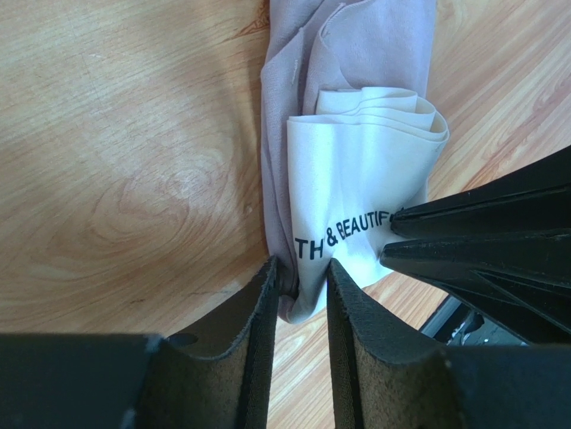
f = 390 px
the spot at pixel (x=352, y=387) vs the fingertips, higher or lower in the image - lower
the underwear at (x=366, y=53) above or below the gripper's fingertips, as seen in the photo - above
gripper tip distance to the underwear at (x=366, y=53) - 8.8 centimeters
